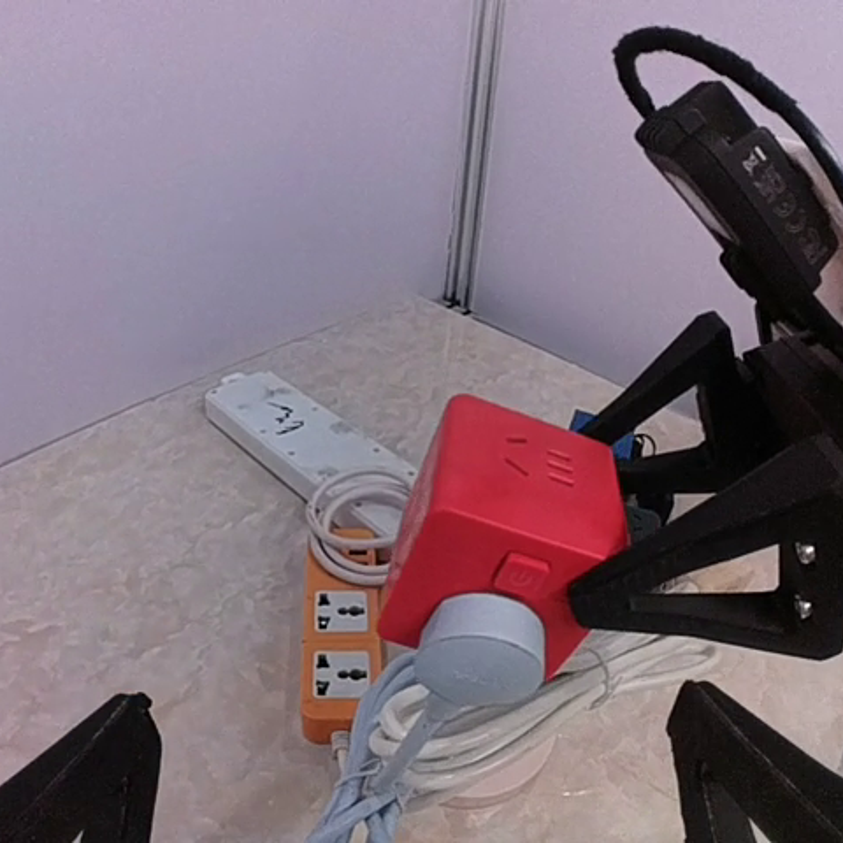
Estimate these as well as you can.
Distance from the jaw tips to the orange power strip at x=341, y=648 along the approach axis in cm? Answer in a sentence.
Looking down the gripper's axis, the fingertips are behind the orange power strip at x=341, y=648 by 20.4 cm.
am i left of the orange power strip at x=341, y=648
Write 1 for yes and 0 for no.
0
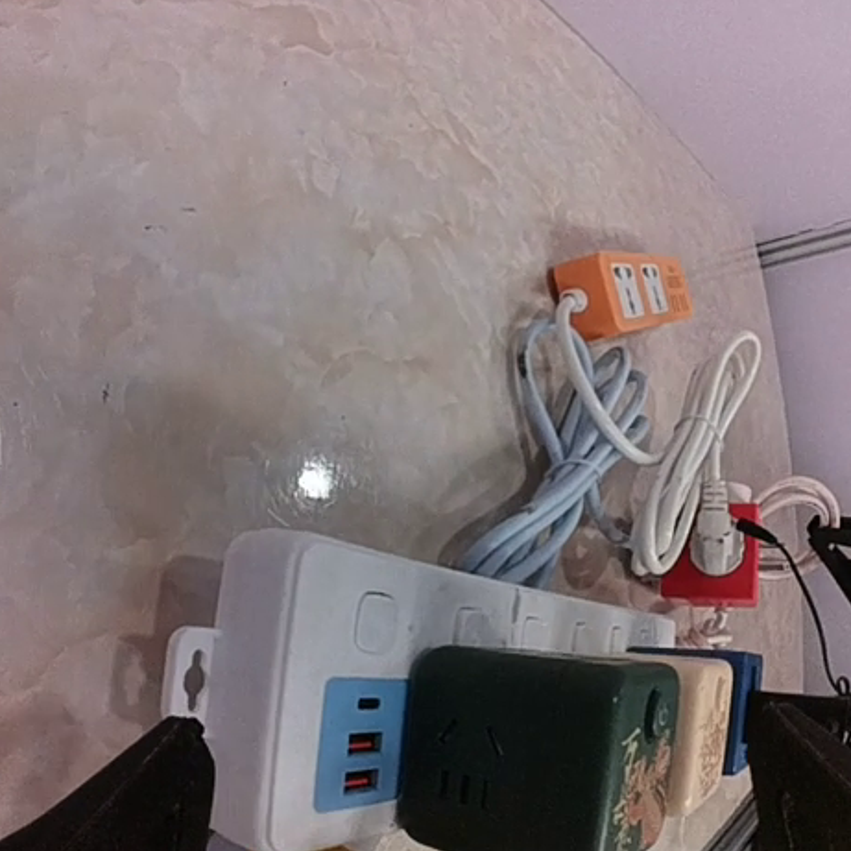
Distance from the jaw tips to the orange power strip at x=637, y=292 along the approach axis in cm? Answer in a sentence.
Looking down the gripper's axis, the fingertips are behind the orange power strip at x=637, y=292 by 33.1 cm.
am i left of the long white power strip at x=296, y=678
Write 1 for yes and 0 for no.
0
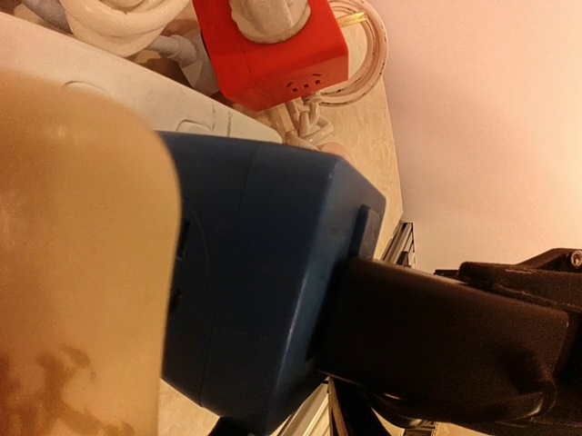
am i left of the long white power strip at x=35, y=50
Write 1 for yes and 0 for no.
0
